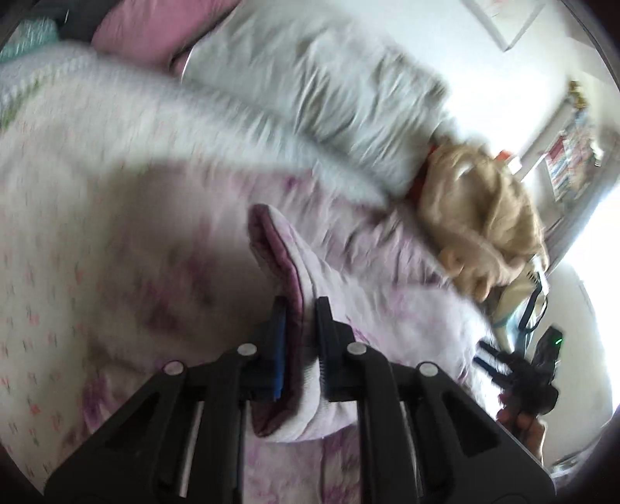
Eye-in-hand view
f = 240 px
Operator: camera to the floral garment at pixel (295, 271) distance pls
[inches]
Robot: 4.8 in
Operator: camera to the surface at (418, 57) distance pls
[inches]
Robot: 27.7 in
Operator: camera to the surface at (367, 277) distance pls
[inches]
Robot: 14.0 in
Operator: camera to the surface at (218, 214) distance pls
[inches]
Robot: 9.1 in
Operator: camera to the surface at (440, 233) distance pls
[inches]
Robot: 25.7 in
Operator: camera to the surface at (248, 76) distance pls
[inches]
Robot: 20.3 in
